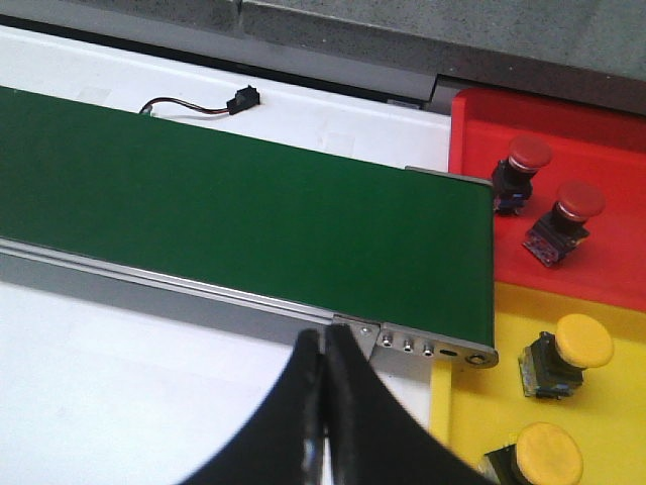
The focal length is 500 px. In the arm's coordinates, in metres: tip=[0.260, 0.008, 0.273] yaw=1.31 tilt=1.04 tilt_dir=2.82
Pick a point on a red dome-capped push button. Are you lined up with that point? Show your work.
Red dome-capped push button: pixel (530, 154)
Where the gripper would land if it went straight down: below the picture
Error right in the picture ≈ 0.196 m
Error up in the picture ≈ 0.276 m
Picture right, in the arm's axes = (cos(yaw), sin(yaw)) = (cos(1.31), sin(1.31)) = (0.258, 0.966)
Picture up, in the arm's axes = (-sin(yaw), cos(yaw)) = (-0.966, 0.258)
Move = error right × picture right + error up × picture up = 0.196 × (0.258, 0.966) + 0.276 × (-0.966, 0.258) = (-0.216, 0.261) m
Target = tip + move = (0.260, 0.008) + (-0.216, 0.261) = (0.044, 0.269) m
Length of the move = √((-0.216)² + 0.261²) = 0.339 m
Lined up (within 0.02 m)? 0.339 ≥ 0.02, so no
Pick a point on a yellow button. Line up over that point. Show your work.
Yellow button: pixel (548, 455)
Where the gripper would land if it went straight down: below the picture
Error right in the picture ≈ 0.141 m
Error up in the picture ≈ 0.031 m
Picture right, in the arm's axes = (cos(yaw), sin(yaw)) = (cos(1.31), sin(1.31)) = (0.258, 0.966)
Picture up, in the arm's axes = (-sin(yaw), cos(yaw)) = (-0.966, 0.258)
Move = error right × picture right + error up × picture up = 0.141 × (0.258, 0.966) + 0.031 × (-0.966, 0.258) = (0.006, 0.144) m
Target = tip + move = (0.260, 0.008) + (0.006, 0.144) = (0.266, 0.152) m
Length of the move = √(0.006² + 0.144²) = 0.144 m
Lined up already (within 0.02 m)? 0.144 ≥ 0.02, so no
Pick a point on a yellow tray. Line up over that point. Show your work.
Yellow tray: pixel (480, 409)
Where the gripper would land if it went straight down: below the picture
Error right in the picture ≈ 0.136 m
Error up in the picture ≈ 0.083 m
Picture right, in the arm's axes = (cos(yaw), sin(yaw)) = (cos(1.31), sin(1.31)) = (0.258, 0.966)
Picture up, in the arm's axes = (-sin(yaw), cos(yaw)) = (-0.966, 0.258)
Move = error right × picture right + error up × picture up = 0.136 × (0.258, 0.966) + 0.083 × (-0.966, 0.258) = (-0.045, 0.153) m
Target = tip + move = (0.260, 0.008) + (-0.045, 0.153) = (0.215, 0.161) m
Length of the move = √((-0.045)² + 0.153²) = 0.159 m
Lined up already (within 0.02 m)? 0.159 ≥ 0.02, so no
